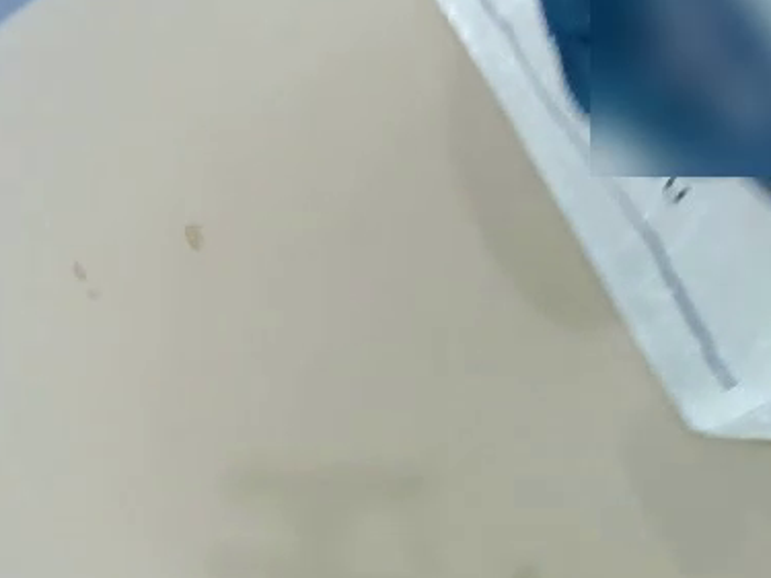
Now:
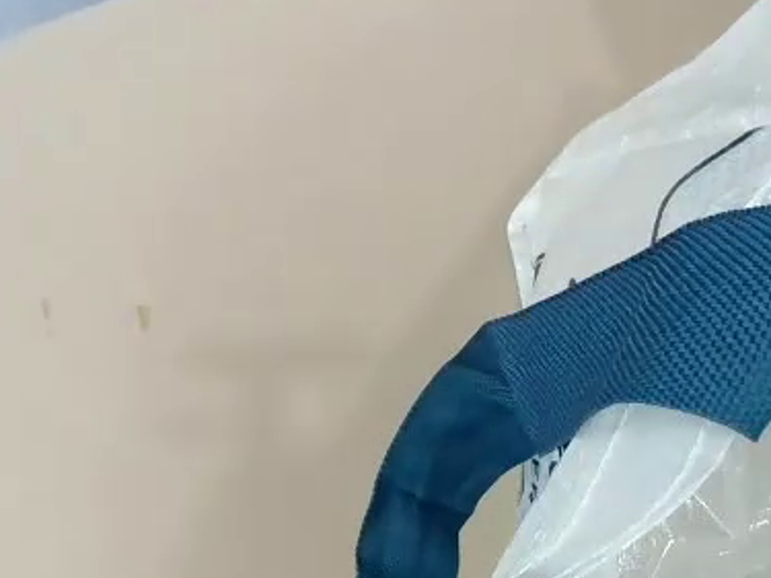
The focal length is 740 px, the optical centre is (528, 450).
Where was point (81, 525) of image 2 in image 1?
[169, 496]
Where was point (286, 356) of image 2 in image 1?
[355, 229]
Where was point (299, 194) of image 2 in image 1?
[318, 71]
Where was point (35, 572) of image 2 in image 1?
[129, 572]
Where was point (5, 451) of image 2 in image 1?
[62, 445]
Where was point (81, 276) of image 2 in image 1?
[104, 229]
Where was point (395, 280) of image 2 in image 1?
[450, 118]
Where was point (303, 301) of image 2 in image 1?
[356, 168]
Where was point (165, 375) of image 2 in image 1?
[224, 294]
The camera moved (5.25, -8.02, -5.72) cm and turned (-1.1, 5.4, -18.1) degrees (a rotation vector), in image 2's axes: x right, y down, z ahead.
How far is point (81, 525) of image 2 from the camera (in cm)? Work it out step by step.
Match in image 1: (169, 496)
Lens distortion: too large to triangulate
Estimated depth ~ 34.4 cm
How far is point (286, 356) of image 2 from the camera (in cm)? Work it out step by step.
Match in image 1: (355, 229)
Lens distortion: too large to triangulate
Estimated depth ~ 36.2 cm
